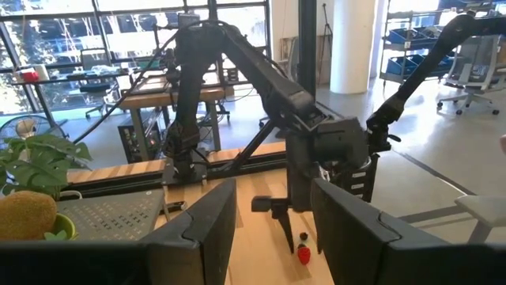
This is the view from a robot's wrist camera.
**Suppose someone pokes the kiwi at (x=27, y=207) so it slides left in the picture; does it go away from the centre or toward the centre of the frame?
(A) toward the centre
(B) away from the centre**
B

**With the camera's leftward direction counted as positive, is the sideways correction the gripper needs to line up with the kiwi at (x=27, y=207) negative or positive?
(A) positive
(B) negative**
A

